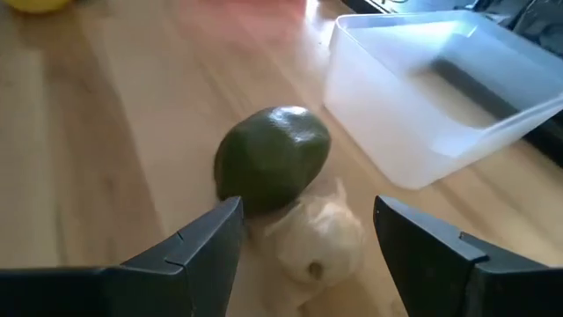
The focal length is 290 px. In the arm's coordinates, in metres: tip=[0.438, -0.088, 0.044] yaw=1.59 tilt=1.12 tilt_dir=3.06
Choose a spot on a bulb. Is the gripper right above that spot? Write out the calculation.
Bulb: at (318, 238)
Where the gripper would land: (302, 233)
Offset right in the image ≈ 0.007 m
Offset up in the image ≈ -0.001 m
Image right, in the arm's axes = (cos(yaw), sin(yaw)) = (cos(1.59), sin(1.59)) = (-0.019, 1.000)
Image up, in the arm's axes = (-sin(yaw), cos(yaw)) = (-1.000, -0.019)
Move = offset right × image right + offset up × image up = 0.007 × (-0.019, 1.000) + (-0.001) × (-1.000, -0.019) = (0.001, 0.007) m
New position = tip + move = (0.438, -0.088) + (0.001, 0.007) = (0.439, -0.081) m
Length of the move = √(0.001² + 0.007²) = 0.007 m
Lined up (within 0.02 m)? 0.007 < 0.02, so yes
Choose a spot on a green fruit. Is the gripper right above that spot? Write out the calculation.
Green fruit: at (274, 158)
Where the gripper would land: (302, 233)
Offset right in the image ≈ -0.013 m
Offset up in the image ≈ 0.036 m
Image right, in the arm's axes = (cos(yaw), sin(yaw)) = (cos(1.59), sin(1.59)) = (-0.019, 1.000)
Image up, in the arm's axes = (-sin(yaw), cos(yaw)) = (-1.000, -0.019)
Move = offset right × image right + offset up × image up = -0.013 × (-0.019, 1.000) + 0.036 × (-1.000, -0.019) = (-0.036, -0.014) m
New position = tip + move = (0.438, -0.088) + (-0.036, -0.014) = (0.402, -0.102) m
Length of the move = √((-0.036)² + (-0.014)²) = 0.039 m
Lined up (within 0.02 m)? 0.039 ≥ 0.02, so no
